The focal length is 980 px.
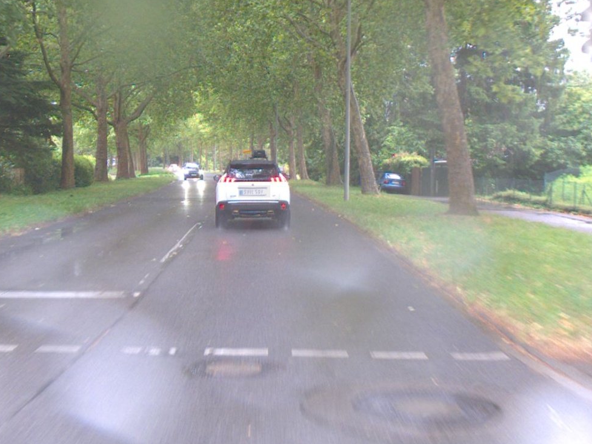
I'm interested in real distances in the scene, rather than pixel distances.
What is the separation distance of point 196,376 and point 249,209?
15008mm

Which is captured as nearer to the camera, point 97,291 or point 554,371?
point 554,371

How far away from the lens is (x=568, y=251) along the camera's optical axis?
15.0 meters

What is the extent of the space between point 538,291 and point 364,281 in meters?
2.62

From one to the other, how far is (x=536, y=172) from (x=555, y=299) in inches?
1725

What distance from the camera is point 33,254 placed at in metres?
16.0

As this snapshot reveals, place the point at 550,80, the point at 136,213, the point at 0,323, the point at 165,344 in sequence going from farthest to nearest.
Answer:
the point at 550,80, the point at 136,213, the point at 0,323, the point at 165,344

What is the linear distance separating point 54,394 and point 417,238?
457 inches

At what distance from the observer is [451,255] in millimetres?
14662

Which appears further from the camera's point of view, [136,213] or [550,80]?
[550,80]

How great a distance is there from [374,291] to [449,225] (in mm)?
7882

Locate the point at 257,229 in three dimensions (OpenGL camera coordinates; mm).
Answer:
(-854, -154, -22059)

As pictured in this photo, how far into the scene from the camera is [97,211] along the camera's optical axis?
28990 millimetres

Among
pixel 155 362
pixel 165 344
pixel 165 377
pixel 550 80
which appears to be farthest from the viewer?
pixel 550 80

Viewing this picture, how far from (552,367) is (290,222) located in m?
14.7

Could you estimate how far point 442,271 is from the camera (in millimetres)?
13181

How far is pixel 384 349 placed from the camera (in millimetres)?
8164

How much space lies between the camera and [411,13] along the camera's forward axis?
126ft

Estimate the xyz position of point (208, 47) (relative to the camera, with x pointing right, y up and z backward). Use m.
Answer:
(-5.84, 11.03, -64.37)

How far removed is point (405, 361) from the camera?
301 inches

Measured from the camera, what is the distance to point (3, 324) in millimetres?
9054

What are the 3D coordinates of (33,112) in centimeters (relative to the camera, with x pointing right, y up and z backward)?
(-1248, 496, -4644)

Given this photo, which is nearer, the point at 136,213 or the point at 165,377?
the point at 165,377
